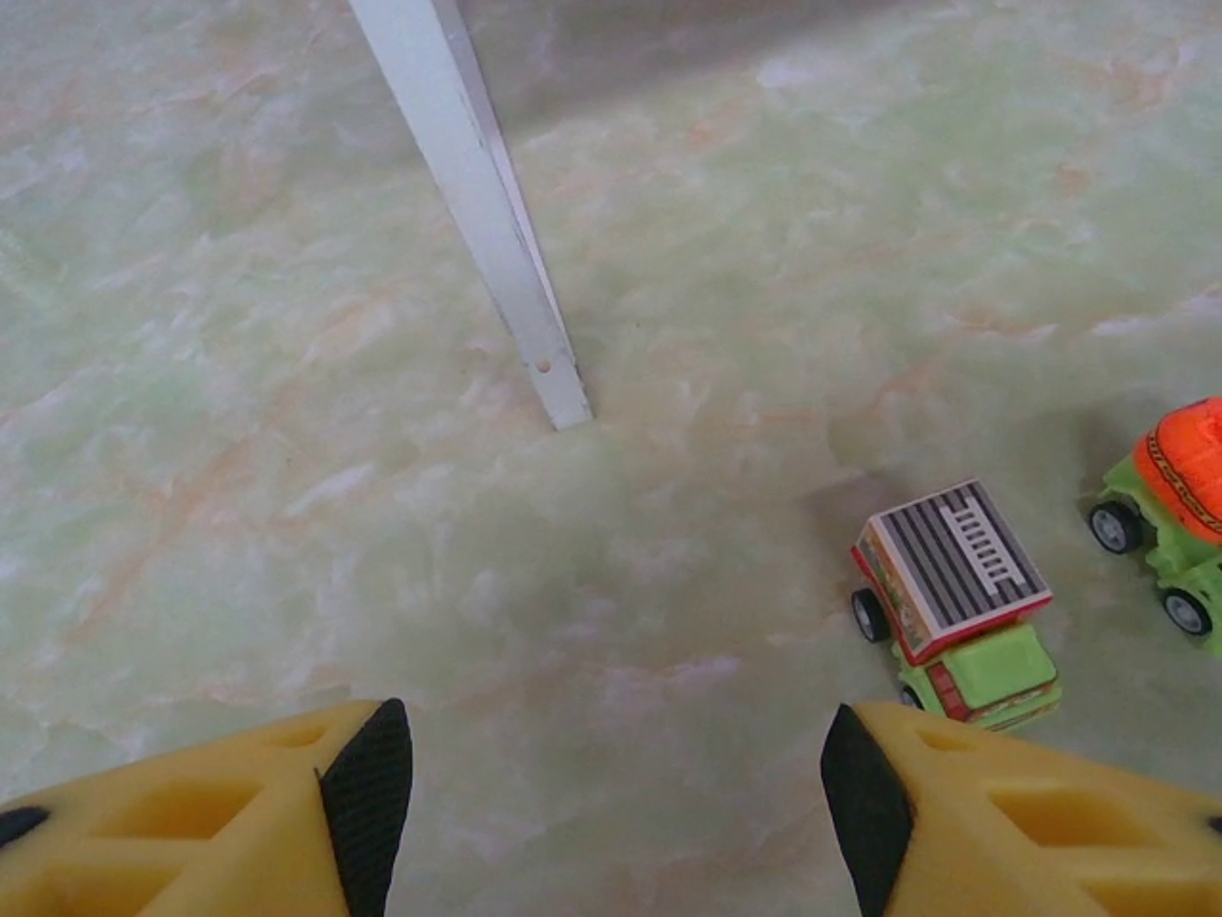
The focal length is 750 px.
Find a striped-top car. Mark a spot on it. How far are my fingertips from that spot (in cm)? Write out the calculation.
Where the fingertips would meet: at (619, 692), depth ≈ 9.5 cm
Striped-top car: at (951, 593), depth ≈ 15.1 cm
Forward = object depth - fingertip depth = 15.1 - 9.5 = 5.6 cm
Right of the fingertips ≈ 6.8 cm
Down from the fingertips ≈ -0.2 cm
Distance = sqrt(forward^2 + right^2 + down^2) = sqrt(5.6^2 + 6.8^2 + (-0.2)^2) = 8.8 cm
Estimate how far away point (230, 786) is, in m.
0.071
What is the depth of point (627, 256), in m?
0.250
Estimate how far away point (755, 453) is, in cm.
21.1
